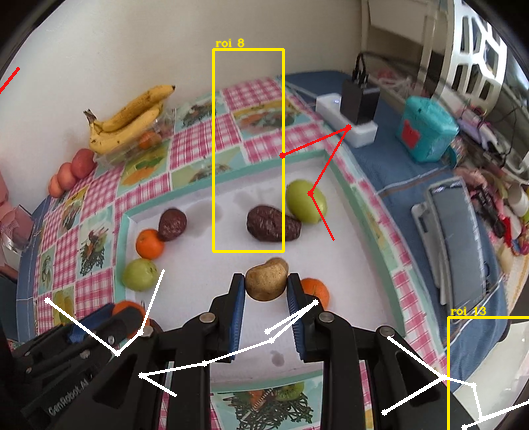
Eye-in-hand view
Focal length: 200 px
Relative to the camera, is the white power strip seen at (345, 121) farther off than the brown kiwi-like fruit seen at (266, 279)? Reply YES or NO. YES
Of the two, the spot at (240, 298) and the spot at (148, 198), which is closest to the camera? the spot at (240, 298)
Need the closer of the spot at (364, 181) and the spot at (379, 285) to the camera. the spot at (379, 285)
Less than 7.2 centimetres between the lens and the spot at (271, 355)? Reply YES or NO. NO
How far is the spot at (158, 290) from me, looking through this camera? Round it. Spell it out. twenty-one centimetres
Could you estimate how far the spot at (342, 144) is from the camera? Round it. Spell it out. twenty-five centimetres
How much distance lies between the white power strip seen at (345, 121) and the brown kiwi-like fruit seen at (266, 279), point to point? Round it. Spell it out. twenty-six centimetres
